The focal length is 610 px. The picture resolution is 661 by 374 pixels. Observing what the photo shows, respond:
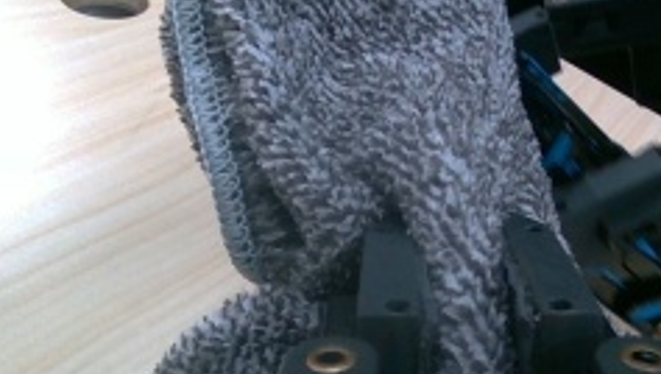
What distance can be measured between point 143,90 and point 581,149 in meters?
0.253

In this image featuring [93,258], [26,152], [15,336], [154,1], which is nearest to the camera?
[15,336]

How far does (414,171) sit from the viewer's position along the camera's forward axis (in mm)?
94

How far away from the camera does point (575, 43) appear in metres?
0.196

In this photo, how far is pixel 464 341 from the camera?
0.081 metres

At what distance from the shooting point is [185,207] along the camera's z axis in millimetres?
276

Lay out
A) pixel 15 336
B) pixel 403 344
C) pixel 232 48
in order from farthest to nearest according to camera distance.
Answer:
pixel 15 336
pixel 232 48
pixel 403 344

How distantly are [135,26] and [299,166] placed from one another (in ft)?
1.021

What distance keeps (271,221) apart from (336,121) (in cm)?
2.2

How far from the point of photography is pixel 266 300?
0.359ft

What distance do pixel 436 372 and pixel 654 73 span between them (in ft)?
0.542

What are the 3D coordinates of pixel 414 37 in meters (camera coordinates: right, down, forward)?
(0.016, -0.028, 0.113)

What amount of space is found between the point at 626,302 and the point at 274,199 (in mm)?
127

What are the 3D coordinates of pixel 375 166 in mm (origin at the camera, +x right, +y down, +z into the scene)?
(7, -3, 97)

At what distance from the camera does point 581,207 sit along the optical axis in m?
0.132

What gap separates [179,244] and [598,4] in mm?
183

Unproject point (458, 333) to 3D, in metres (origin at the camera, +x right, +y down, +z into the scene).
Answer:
(0.018, 0.020, 0.081)

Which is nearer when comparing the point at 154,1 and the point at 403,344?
the point at 403,344

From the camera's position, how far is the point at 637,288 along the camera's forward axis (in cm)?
17.6

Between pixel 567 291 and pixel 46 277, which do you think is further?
pixel 46 277

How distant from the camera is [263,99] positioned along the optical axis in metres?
0.100

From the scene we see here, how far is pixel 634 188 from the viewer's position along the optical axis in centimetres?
13.1
